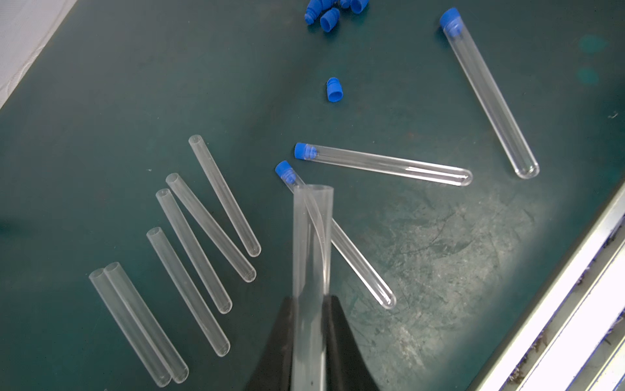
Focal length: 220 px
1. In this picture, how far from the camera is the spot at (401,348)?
18.4 cm.
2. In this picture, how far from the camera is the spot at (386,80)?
22.1 cm.
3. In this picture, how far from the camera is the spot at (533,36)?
19.7 cm.
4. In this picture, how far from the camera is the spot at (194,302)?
23.0 cm.
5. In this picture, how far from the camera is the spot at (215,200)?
24.4 cm.
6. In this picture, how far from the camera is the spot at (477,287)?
17.8 cm.
